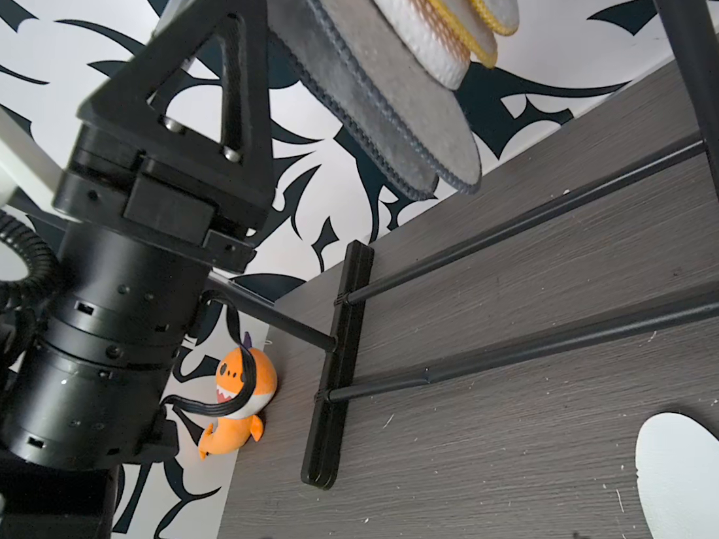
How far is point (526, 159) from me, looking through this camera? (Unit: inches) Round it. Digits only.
23
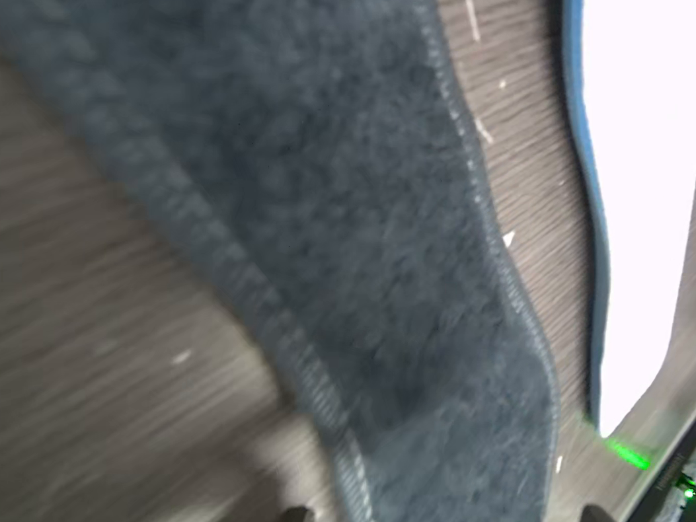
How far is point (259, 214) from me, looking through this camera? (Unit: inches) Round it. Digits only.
3
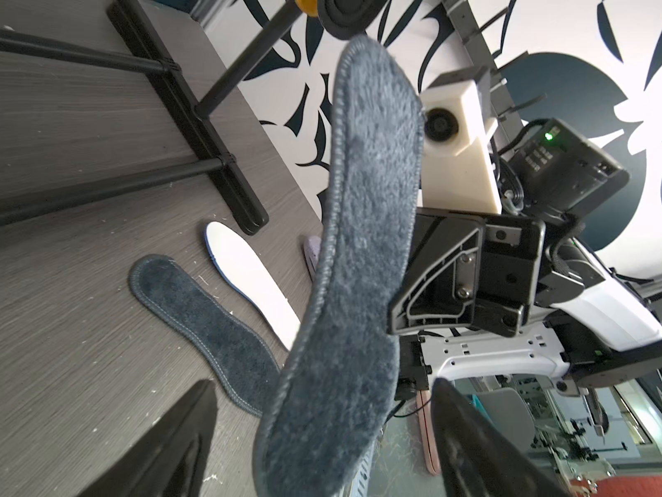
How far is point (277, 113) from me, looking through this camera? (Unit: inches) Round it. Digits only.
27
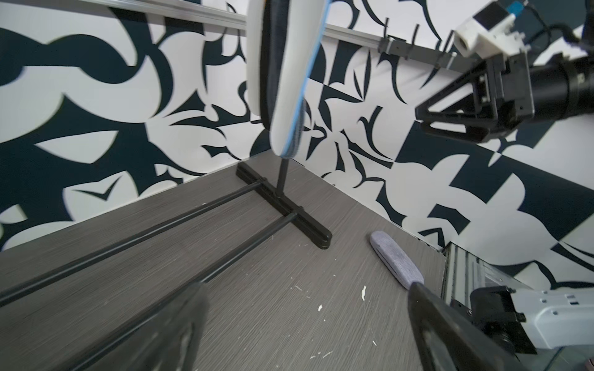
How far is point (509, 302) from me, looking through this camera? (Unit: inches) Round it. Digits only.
14
